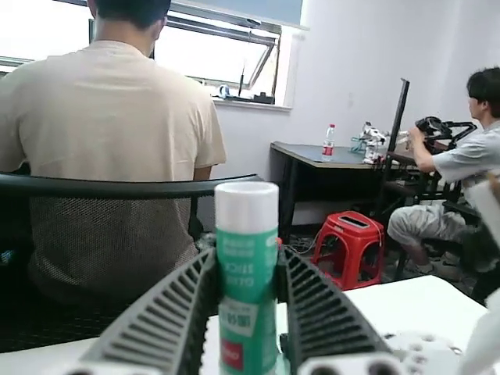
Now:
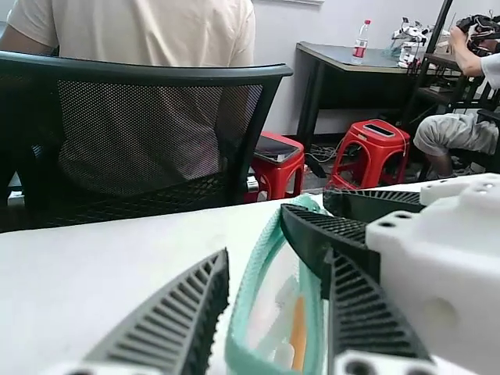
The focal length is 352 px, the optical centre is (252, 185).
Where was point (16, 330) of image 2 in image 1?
out of view
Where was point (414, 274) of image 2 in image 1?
out of view
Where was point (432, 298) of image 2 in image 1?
out of view
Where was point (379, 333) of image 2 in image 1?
on the gripper
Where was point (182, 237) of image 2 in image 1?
hidden
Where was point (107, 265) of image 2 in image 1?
out of view
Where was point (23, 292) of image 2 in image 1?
out of view
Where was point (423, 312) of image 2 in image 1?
out of view
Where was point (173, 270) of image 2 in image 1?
out of view
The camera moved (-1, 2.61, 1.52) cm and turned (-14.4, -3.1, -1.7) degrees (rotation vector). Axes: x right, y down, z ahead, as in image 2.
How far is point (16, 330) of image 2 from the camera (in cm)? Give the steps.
Same point in image 1: out of view, so can't triangulate
Depth ≈ 33.9 cm
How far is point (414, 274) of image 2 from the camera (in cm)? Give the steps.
Same point in image 1: out of view, so can't triangulate
Depth ≈ 9.8 cm
